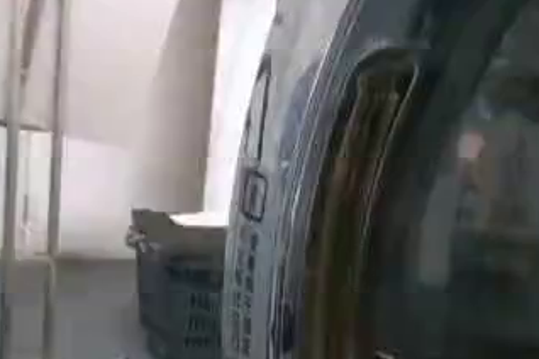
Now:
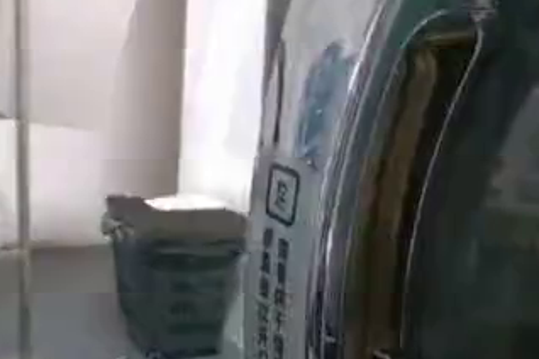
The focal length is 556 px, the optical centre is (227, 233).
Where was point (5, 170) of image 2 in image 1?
[40, 181]
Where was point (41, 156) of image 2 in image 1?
[75, 169]
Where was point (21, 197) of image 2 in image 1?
[51, 206]
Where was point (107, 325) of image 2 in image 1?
[128, 336]
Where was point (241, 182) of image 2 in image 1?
hidden
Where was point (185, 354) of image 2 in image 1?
out of view
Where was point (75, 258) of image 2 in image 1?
[102, 269]
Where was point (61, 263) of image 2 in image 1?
[88, 274]
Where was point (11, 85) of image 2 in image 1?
[48, 100]
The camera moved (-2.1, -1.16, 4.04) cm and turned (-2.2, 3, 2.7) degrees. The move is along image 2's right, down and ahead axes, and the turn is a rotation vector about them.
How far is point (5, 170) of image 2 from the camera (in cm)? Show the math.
In image 1: (40, 181)
Lens distortion: small
Without the rotation = (40, 181) rotated by (2.2, -3, -2.7) degrees = (3, 168)
Shift in x = 3 - 5 = -2 px, too small to triangulate
Depth by eye ≈ 281.4 cm
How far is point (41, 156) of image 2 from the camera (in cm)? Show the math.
In image 1: (75, 169)
Lens distortion: small
Without the rotation = (75, 169) rotated by (2.2, -3, -2.7) degrees = (39, 154)
Shift in x = 39 - 41 = -2 px, too small to triangulate
Depth by eye ≈ 285.1 cm
